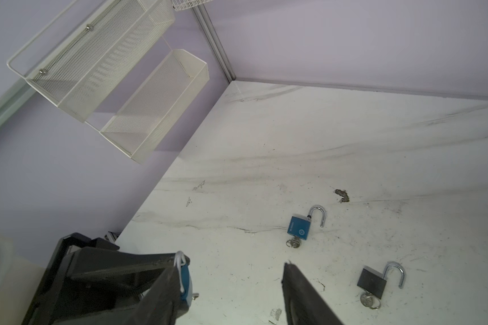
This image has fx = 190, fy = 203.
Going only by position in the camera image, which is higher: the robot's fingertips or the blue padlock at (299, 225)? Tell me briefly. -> In the camera image, the blue padlock at (299, 225) appears higher than the robot's fingertips.
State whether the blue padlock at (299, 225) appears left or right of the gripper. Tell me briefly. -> Right.
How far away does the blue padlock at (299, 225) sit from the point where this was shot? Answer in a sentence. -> It's roughly 38.8 cm from the lens.
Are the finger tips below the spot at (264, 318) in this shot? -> No.
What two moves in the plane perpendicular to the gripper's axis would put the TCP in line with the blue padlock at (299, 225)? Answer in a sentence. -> You'd move 14.7 cm to the right and 19.0 cm down.
